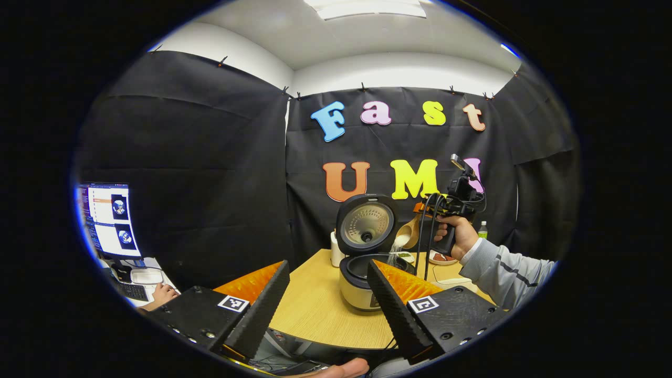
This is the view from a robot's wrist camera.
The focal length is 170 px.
Which is farther away in this picture, the spot at pixel column 352, row 230 or the spot at pixel column 312, row 123? Answer in a sentence.
The spot at pixel column 312, row 123 sits farther back.
how far away is the spot at pixel column 298, row 124 from the camera in this shot
Tell me briefly.
120.7 cm.
By how much does the camera's distance to the spot at pixel column 223, row 159 exceed its distance to the spot at pixel column 333, row 317? Answer in a sentence.
The spot at pixel column 223, row 159 is 38.8 cm farther back.
What is the direct line distance between the spot at pixel column 352, row 230 and the round light-wood table near column 315, row 314? Answer in a sentence.
It's about 34.3 cm.
How far into the scene is the round light-wood table near column 315, row 314, counting from the camera? Tell me briefly.
36.4 cm, roughly.
